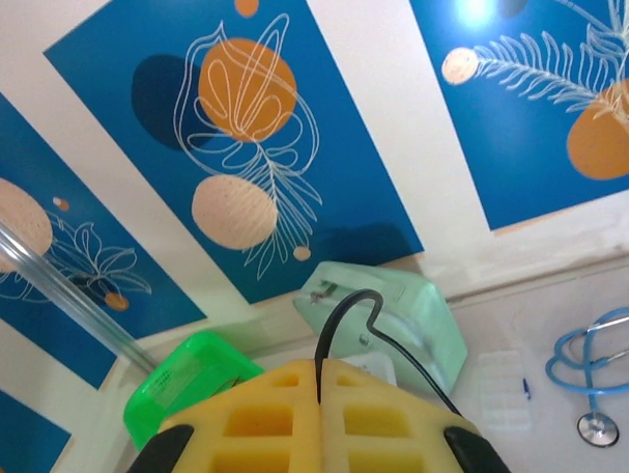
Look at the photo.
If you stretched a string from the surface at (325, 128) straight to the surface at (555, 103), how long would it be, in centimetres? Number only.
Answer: 34.3
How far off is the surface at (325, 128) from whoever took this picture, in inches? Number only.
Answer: 25.9
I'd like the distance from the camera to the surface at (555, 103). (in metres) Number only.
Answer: 0.591
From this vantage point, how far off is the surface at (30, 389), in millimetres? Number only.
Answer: 846
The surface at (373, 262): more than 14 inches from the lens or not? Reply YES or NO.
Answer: YES
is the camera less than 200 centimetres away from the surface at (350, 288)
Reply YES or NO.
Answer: YES
